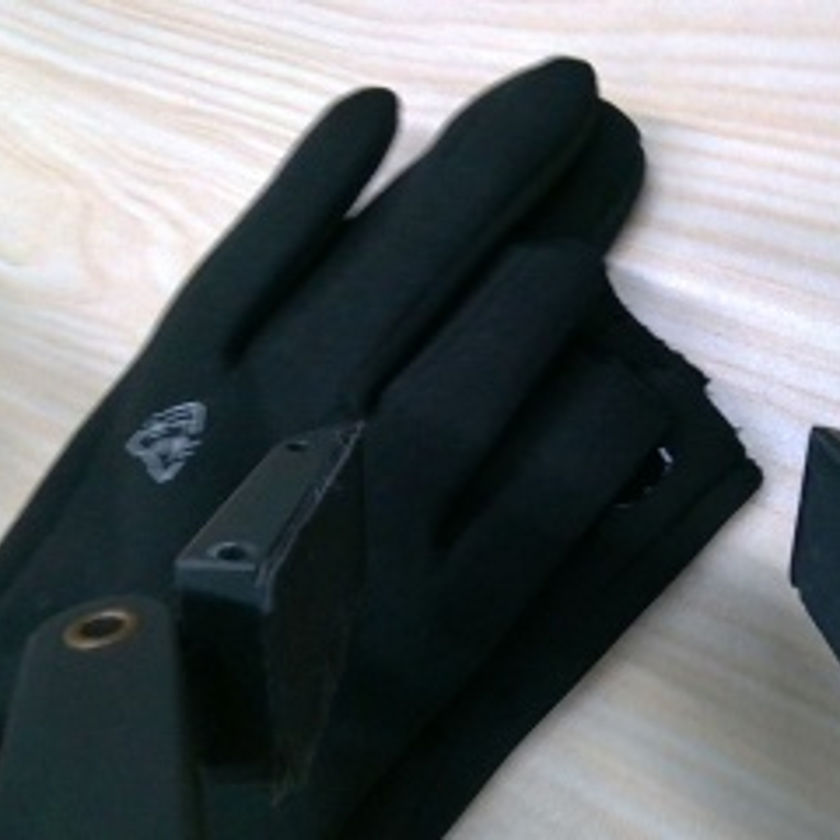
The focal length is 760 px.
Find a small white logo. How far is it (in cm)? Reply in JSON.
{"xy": [166, 442], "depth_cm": 14.5}
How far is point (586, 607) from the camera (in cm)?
12.9
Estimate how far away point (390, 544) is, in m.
0.119
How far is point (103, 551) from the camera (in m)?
0.144
